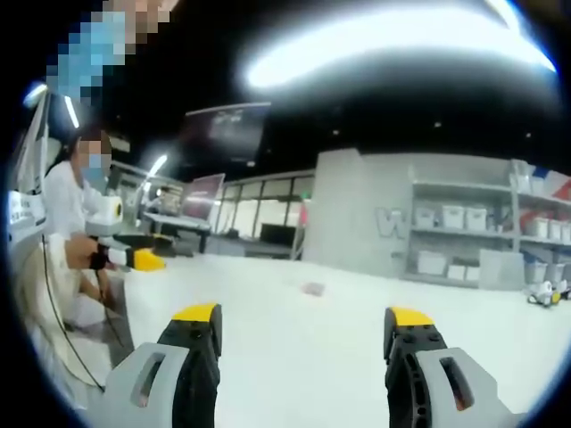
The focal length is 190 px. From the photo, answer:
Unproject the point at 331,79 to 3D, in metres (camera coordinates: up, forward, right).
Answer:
(1.748, 1.840, 0.417)

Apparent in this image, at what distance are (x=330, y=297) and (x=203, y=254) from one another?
2.073ft

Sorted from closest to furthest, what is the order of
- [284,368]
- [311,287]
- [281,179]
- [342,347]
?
[284,368] → [342,347] → [311,287] → [281,179]

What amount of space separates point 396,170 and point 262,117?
7.873ft

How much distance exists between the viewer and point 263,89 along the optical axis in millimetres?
2100

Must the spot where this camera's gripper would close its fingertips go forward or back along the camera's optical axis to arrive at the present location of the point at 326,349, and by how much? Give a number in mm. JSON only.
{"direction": "forward", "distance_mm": 84}

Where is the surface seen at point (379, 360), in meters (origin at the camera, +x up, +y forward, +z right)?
(-0.184, 0.180, 0.107)

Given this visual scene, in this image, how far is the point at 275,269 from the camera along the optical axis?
0.855 meters

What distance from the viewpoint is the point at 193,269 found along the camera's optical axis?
49.8 centimetres

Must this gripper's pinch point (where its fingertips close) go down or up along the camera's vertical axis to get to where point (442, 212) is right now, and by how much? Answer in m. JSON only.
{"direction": "up", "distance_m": 0.140}

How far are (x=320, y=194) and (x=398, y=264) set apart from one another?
5.475 feet

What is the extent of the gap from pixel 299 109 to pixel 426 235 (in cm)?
248.1

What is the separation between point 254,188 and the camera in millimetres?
4809

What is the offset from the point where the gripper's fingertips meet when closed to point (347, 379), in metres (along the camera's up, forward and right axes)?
(-0.115, 0.017, 0.042)

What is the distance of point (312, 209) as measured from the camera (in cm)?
315.4

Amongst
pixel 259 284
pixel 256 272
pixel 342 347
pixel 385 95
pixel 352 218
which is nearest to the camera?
pixel 342 347

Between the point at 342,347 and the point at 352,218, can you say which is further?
the point at 352,218

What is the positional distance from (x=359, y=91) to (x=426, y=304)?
2448 millimetres

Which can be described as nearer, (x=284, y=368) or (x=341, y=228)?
(x=284, y=368)

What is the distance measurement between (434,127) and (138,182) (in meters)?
6.655

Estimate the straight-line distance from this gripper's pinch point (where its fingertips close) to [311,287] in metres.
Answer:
0.513

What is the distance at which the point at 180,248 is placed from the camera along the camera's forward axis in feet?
2.131

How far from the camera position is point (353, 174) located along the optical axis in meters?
2.893

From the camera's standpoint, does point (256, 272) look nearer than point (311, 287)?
No

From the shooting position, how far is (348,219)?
278.0 cm

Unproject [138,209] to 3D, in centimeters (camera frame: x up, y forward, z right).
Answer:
(29.3, 378.1, -431.4)

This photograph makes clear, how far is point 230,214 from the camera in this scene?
5.051 meters
